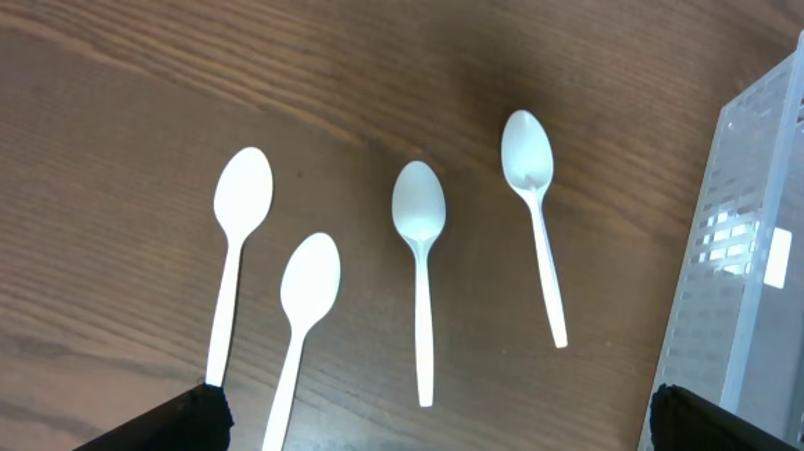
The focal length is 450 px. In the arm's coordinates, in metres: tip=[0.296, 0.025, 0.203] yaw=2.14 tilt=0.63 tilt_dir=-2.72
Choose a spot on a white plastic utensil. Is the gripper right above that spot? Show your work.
White plastic utensil: at (525, 150)
Where the gripper would land: (398, 352)
Gap right in the image ≈ 0.086 m
Gap up in the image ≈ 0.142 m
Image right, in the arm's axes = (cos(yaw), sin(yaw)) = (cos(2.14), sin(2.14)) = (-0.539, 0.842)
Image up, in the arm's axes = (-sin(yaw), cos(yaw)) = (-0.842, -0.539)
Move = gap right × image right + gap up × image up = 0.086 × (-0.539, 0.842) + 0.142 × (-0.842, -0.539) = (-0.166, -0.004) m
Goal = tip + move = (0.296, 0.025) + (-0.166, -0.004) = (0.130, 0.021) m
Length of the move = √((-0.166)² + (-0.004)²) = 0.166 m
Lined up (within 0.02 m)? 0.166 ≥ 0.02, so no
